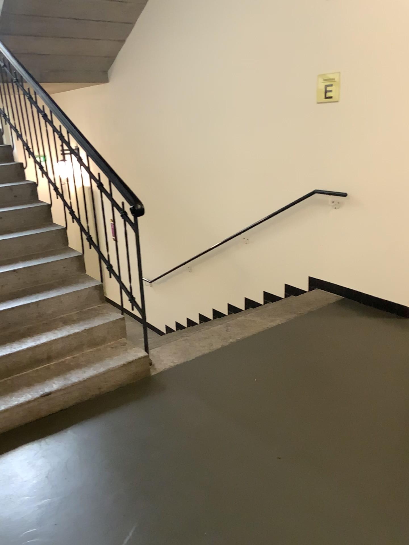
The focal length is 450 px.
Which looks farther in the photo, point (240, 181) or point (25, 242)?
point (240, 181)

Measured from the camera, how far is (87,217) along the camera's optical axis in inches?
131

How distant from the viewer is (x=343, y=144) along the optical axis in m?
3.58

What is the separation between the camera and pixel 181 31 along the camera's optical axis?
4.91 metres

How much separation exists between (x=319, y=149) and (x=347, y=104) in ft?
1.41

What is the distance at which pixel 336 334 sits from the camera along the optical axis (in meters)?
3.23

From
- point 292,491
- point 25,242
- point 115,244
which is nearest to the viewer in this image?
point 292,491

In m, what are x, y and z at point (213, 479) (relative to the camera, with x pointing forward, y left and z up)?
(1.97, -0.04, -0.93)

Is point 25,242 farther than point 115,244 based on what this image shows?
Yes

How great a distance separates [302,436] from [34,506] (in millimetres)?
1244

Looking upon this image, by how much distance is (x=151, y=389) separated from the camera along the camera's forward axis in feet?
8.75

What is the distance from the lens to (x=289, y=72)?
12.6ft

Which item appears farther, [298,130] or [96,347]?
[298,130]

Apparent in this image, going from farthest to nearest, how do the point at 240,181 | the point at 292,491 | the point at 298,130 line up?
the point at 240,181 > the point at 298,130 > the point at 292,491

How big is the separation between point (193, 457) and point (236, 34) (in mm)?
3784

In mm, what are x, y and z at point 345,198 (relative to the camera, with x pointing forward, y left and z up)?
(3680, -1152, 558)

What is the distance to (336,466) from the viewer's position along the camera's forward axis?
79.3 inches

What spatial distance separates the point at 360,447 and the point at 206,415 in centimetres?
78

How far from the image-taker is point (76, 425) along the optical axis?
235 cm

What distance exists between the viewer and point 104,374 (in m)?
2.63

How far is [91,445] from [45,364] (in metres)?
0.68

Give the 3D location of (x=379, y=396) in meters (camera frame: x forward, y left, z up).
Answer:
(2.49, -0.97, -0.71)

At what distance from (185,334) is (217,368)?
494 mm
